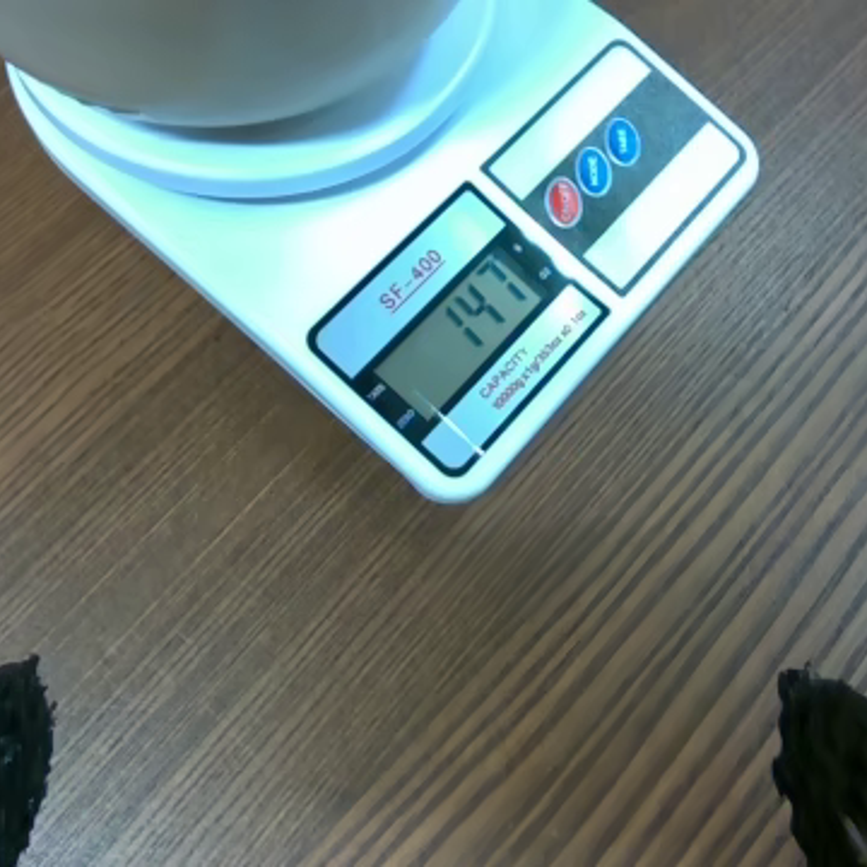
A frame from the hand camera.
Operator: In which direction and by how much should the end effector translate sideways to align with the flat white square scale seen at (453, 338)? Tell me briefly.
Robot: 0.006 meters to the right, more or less.
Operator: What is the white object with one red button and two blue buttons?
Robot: It is a digital kitchen scale.
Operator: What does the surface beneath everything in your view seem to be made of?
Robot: It seems to be made of wood, or something with a wood-grain finish.
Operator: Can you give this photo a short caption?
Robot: Weighing something on a digital scale
Operator: Tell me the along-axis distance from the gripper's tips to the flat white square scale seen at (453, 338). Tell me briefly.
Robot: 0.131 meters from the fingertips.
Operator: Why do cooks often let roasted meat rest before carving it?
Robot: Resting helps the meat hold on to its juices when it is cut.
